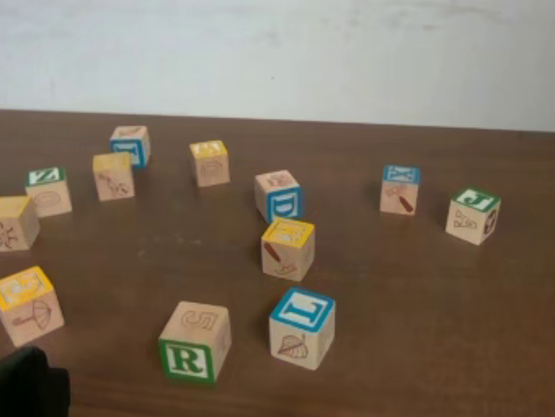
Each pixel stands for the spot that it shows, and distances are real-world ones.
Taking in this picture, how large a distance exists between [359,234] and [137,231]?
181 millimetres

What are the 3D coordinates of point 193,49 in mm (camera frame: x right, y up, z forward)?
(-95, 180, 602)

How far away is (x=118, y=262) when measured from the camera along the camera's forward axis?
405 millimetres

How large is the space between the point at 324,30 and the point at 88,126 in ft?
0.96

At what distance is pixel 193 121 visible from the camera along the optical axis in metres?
0.63

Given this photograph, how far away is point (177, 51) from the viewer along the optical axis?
0.61m

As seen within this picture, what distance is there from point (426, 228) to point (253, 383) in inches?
8.06

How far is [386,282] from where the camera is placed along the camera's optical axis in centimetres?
37.8

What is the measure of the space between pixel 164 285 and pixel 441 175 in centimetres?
28.7

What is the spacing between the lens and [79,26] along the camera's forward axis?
60.4 centimetres

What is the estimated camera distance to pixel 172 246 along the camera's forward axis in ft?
1.38

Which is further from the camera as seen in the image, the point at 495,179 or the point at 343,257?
the point at 495,179

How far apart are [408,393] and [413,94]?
1.277 ft

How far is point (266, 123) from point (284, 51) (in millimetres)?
86

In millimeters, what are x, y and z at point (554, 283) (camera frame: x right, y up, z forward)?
(200, -54, 371)

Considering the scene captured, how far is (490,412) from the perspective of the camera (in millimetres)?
283

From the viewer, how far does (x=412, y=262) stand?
39.6 cm

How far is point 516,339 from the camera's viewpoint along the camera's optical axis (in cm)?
32.7

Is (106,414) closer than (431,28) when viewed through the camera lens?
Yes

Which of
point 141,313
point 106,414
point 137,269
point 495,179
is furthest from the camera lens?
point 495,179

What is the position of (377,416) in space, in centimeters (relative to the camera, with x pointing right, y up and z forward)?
(5.4, -11.1, 28.5)

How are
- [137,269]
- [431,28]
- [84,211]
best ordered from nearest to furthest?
[137,269], [84,211], [431,28]

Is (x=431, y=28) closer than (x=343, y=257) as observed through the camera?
No
